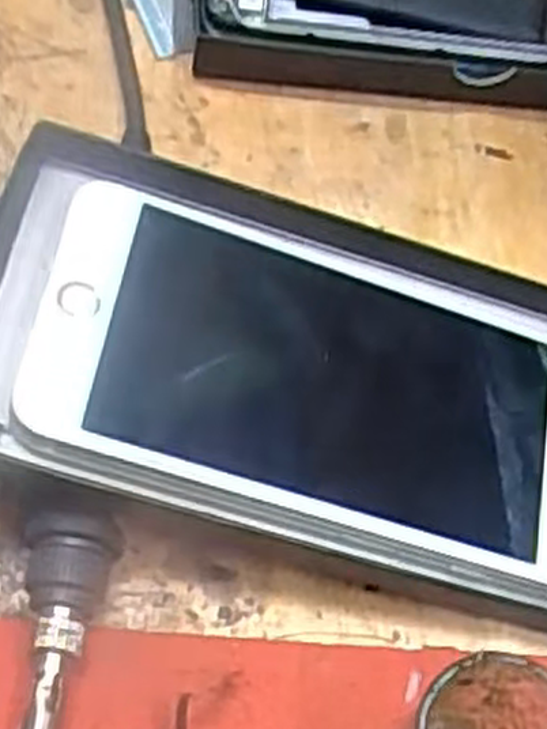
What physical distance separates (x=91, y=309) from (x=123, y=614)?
76mm

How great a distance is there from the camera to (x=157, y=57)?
1.140 feet

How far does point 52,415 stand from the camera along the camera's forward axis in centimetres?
25.2

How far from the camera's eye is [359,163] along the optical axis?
34.0 centimetres

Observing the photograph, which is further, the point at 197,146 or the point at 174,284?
the point at 197,146

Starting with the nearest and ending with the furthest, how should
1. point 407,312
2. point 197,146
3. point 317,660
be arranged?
point 317,660
point 407,312
point 197,146

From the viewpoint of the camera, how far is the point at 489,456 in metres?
0.28

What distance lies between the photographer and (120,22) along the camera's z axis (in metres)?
0.35

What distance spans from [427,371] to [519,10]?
126 mm

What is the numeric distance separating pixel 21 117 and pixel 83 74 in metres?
0.03

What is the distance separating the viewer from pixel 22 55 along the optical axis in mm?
341

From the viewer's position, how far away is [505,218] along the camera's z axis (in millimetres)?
335

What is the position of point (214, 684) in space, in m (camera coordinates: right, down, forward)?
(-0.015, 0.078, 0.253)

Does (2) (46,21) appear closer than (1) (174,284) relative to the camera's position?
No

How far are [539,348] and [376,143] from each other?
85mm

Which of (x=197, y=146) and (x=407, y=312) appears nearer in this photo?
(x=407, y=312)

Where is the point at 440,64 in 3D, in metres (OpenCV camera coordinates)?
(0.051, -0.091, 0.347)

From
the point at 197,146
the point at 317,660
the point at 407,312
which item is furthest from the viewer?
the point at 197,146

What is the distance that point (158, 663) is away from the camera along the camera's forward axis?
0.26 metres

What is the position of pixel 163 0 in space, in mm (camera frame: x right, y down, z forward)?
(-34, -112, 355)

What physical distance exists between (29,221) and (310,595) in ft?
0.40

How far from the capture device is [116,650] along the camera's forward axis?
25.5 cm

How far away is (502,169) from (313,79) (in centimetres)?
6.5
